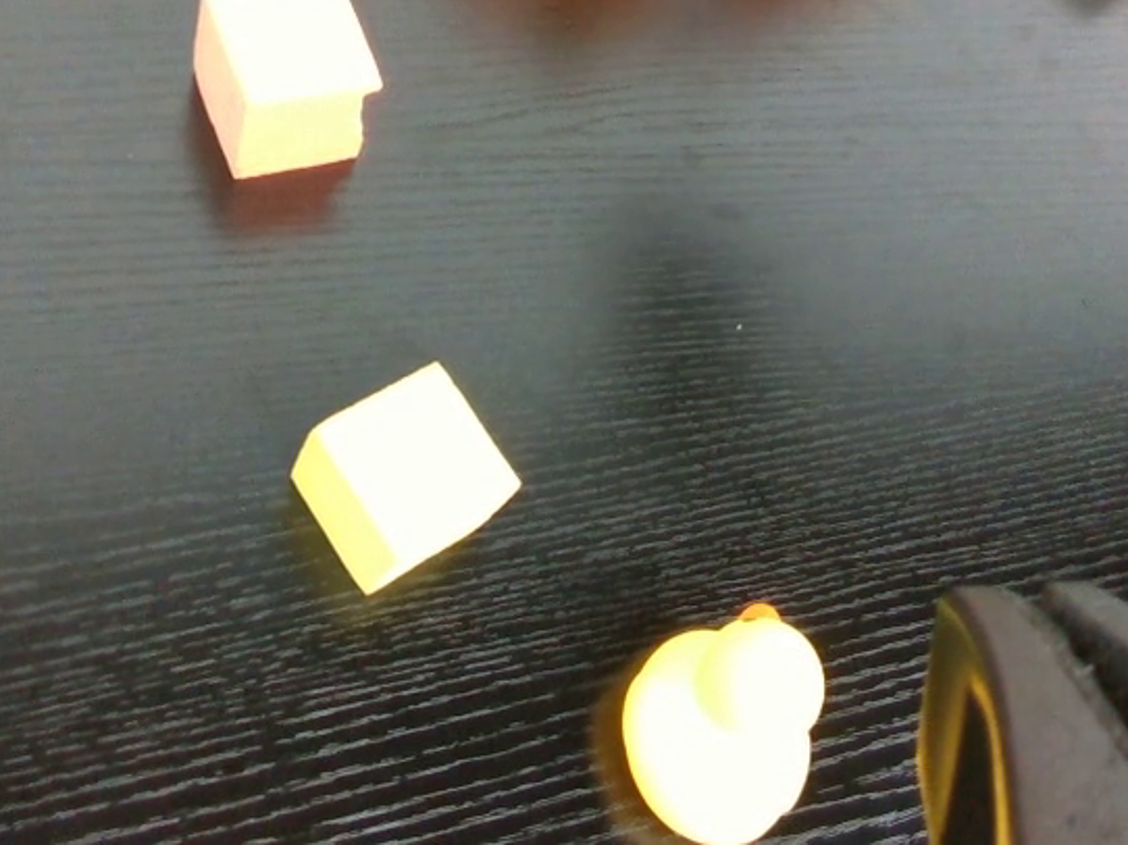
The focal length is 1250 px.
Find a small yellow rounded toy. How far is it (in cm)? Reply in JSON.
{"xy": [721, 731], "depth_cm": 29.9}
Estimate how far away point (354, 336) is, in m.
0.348
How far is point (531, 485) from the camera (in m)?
0.344
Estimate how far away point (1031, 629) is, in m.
0.100
